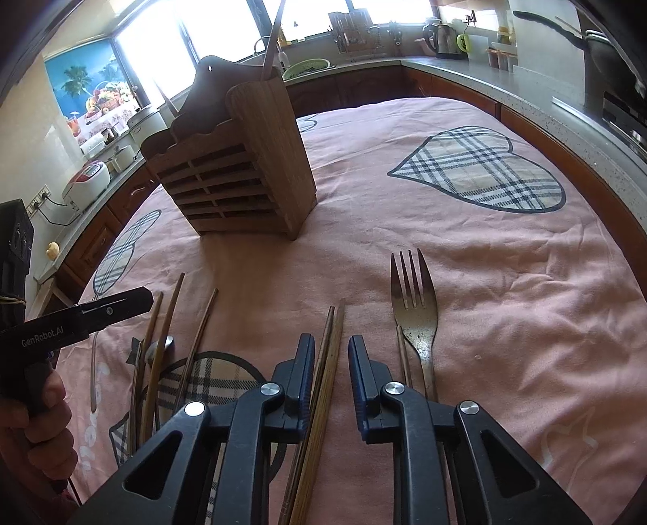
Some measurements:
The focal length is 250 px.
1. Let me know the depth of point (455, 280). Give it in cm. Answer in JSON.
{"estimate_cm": 14.8}
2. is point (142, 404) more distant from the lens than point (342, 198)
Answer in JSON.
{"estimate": false}
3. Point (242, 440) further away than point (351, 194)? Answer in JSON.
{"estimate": false}
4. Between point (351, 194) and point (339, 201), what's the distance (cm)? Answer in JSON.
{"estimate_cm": 1.5}
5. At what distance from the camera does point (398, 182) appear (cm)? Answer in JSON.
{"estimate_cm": 23.2}
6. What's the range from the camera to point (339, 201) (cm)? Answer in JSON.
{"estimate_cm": 23.7}
